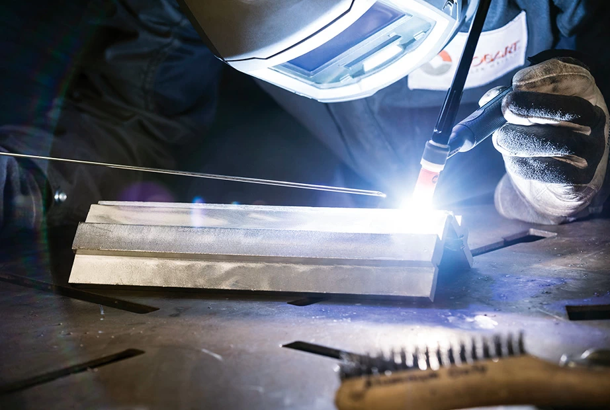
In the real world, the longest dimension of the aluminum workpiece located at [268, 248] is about 240 mm.
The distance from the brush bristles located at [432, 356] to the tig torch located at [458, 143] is 172 mm.
